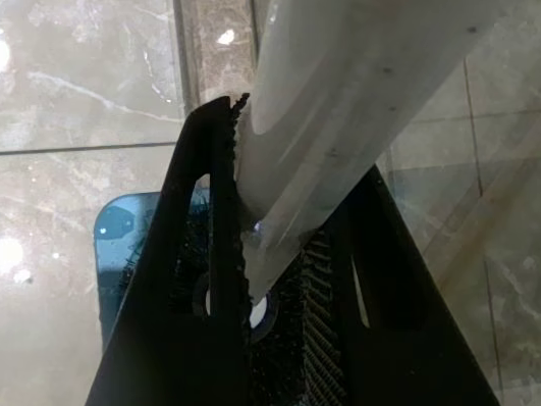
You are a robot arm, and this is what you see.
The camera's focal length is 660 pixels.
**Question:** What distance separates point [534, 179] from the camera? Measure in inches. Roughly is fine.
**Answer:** 20 in

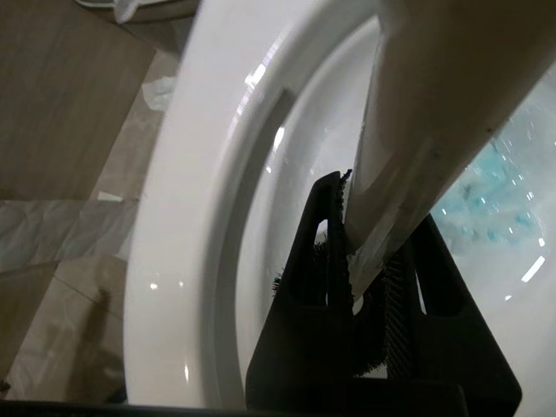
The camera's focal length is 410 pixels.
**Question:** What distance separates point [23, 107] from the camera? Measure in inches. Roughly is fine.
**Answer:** 22 in

